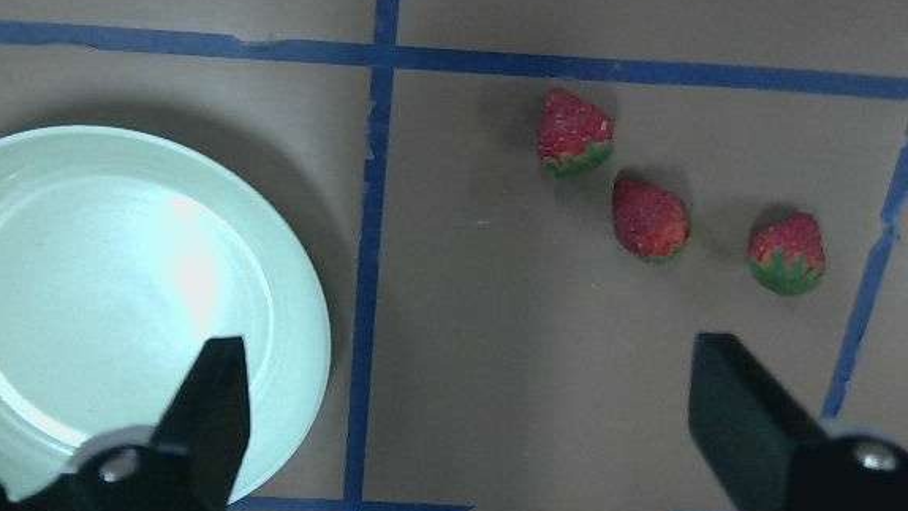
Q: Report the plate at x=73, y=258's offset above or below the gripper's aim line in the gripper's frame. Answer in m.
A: down by 0.03 metres
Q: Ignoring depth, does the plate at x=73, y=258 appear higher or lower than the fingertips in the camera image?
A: higher
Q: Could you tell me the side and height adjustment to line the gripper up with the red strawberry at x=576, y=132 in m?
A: right by 0.05 metres / up by 0.03 metres
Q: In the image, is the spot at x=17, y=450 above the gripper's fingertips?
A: no
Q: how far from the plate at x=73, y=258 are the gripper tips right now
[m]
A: ~0.24 metres
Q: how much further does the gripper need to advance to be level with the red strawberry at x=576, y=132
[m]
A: ~0.15 metres
